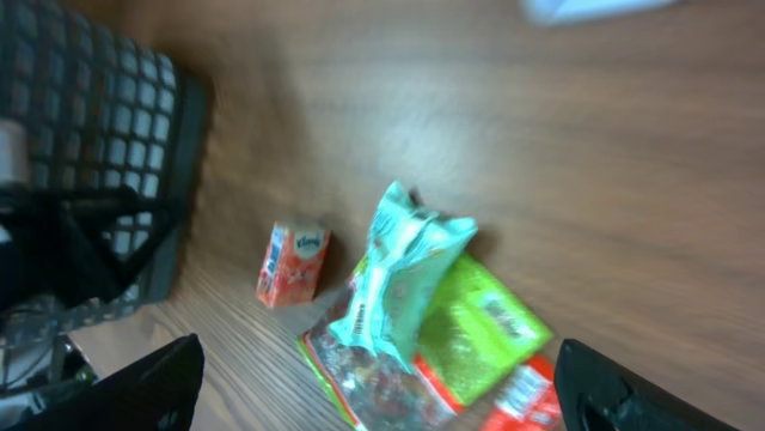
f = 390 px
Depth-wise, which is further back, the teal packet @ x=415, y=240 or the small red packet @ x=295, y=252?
The small red packet is more distant.
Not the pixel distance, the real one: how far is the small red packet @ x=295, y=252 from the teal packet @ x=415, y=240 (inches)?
I'd say 4.5 in.
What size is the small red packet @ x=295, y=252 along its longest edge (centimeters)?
Maybe 7.3 cm.
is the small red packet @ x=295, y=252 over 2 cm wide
Yes.
